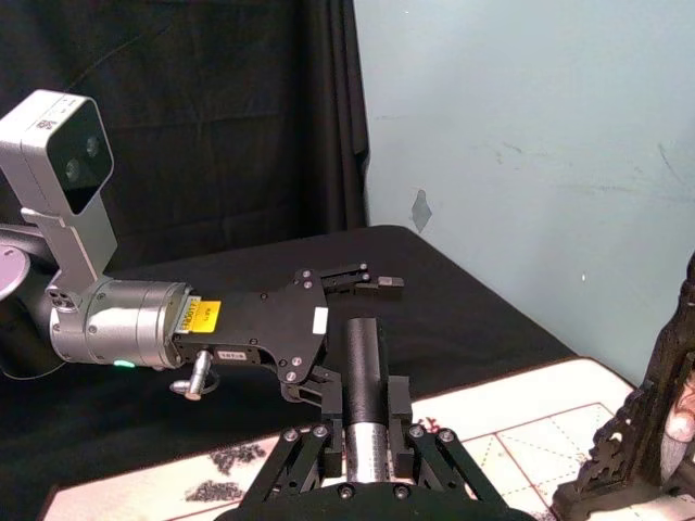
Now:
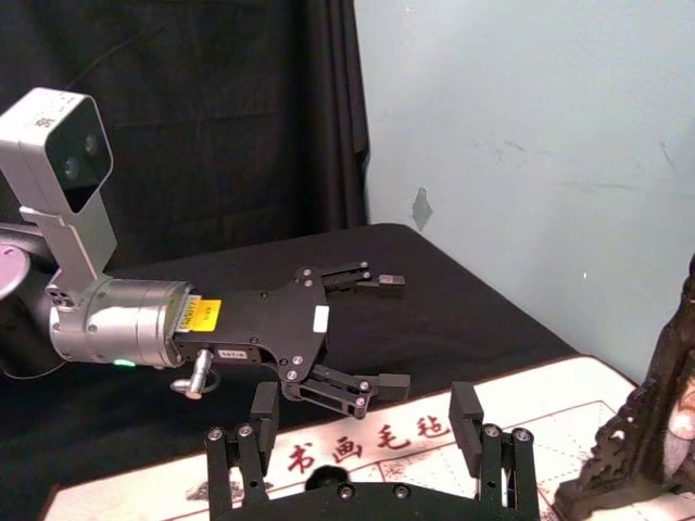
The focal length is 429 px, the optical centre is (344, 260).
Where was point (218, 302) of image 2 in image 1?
[218, 303]
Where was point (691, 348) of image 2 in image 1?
[688, 351]
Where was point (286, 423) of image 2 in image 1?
[285, 424]
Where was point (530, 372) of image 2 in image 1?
[529, 374]
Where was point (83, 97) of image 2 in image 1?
[84, 99]
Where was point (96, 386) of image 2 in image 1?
[95, 387]
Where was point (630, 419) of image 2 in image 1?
[628, 421]
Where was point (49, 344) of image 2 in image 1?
[49, 345]
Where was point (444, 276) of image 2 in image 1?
[444, 278]
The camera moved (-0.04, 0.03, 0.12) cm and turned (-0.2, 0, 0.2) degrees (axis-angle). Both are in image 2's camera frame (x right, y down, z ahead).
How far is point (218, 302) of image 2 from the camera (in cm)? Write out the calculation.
Match in image 1: (218, 303)
Lens distortion: small
With the camera's turn undone = (218, 303) rotated by (0.2, 0, -0.2) degrees = (218, 302)
Parallax in x = 218 - 218 = 0 px, too small to triangulate
Estimated depth ≈ 28.5 cm
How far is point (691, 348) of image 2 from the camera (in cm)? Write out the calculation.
Match in image 1: (688, 351)
Lens distortion: small
With the camera's turn undone = (688, 351) rotated by (0.2, 0, -0.2) degrees = (688, 348)
Parallax in x = 688 - 691 = -3 px, too small to triangulate
Estimated depth ≈ 22.1 cm
